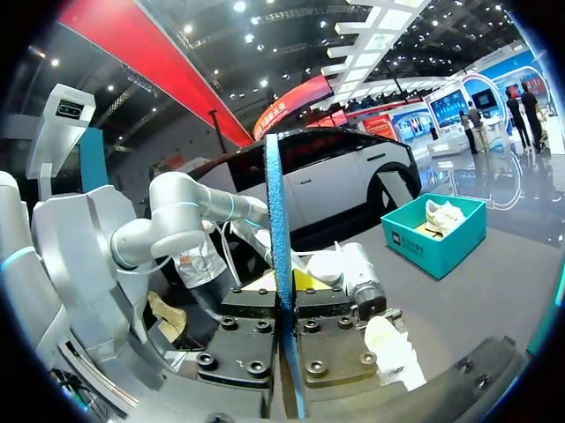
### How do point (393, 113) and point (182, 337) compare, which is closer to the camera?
Point (182, 337), I think.

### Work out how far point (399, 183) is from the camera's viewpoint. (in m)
Estimated at 0.80 meters.

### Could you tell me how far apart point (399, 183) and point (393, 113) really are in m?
Roughly 6.34 meters in a straight line.

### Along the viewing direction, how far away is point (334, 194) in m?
2.65 meters, roughly.

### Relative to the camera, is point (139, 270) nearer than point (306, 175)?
yes

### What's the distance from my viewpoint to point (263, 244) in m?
The camera is 0.65 meters from point (263, 244).

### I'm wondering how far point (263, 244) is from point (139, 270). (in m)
Estimated: 0.44 meters.

